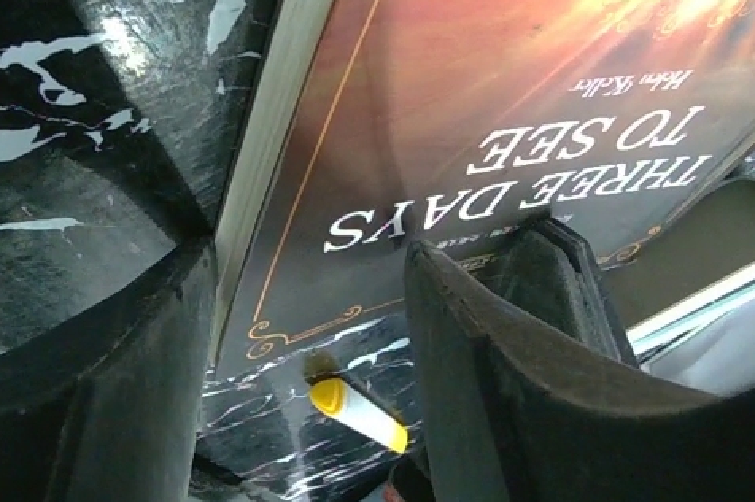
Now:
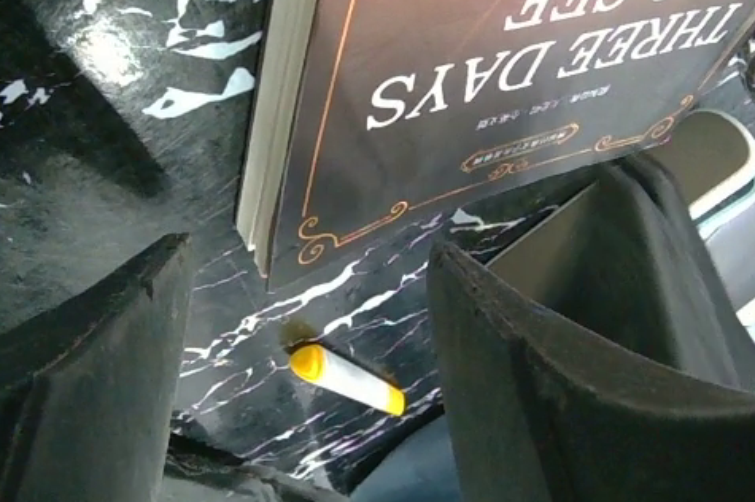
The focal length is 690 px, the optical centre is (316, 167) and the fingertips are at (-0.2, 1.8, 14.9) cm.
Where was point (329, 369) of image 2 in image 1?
[346, 402]
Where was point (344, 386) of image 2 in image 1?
[354, 420]
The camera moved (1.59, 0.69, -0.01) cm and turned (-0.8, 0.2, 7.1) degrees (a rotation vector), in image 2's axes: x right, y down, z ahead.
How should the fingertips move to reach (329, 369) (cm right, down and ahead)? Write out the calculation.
In image 1: (346, 402)
Lens distortion: small
Corrected for the turn = (346, 402) rotated by (0.8, -0.2, -7.1) degrees = (372, 386)
Disparity in x = 372 − 329 = 43 px
Pixels from centre = 372 − 316 = 56 px
Depth = (focal length × move right − pixels from centre × move ahead) ÷ disparity = (690 × 1.59 − 56 × (-0.01)) ÷ 43 = (1097.1 − (-0.56)) ÷ 43 = 1097.66 ÷ 43 = 25.5 cm
Right of the camera = (x − centre x) × depth ÷ focal length = (329 − 316) × 25.5 ÷ 690 = 0.5 cm
Down from the camera = (y − centre y) × depth ÷ focal length = (369 − 167) × 25.5 ÷ 690 = 7.5 cm
Offset = (right, down, depth) − fingertips = (0.5, 7.5, 25.5) − (-0.2, 1.8, 14.9) = (0.7, 5.7, 10.6) cm
Between the fingers? no
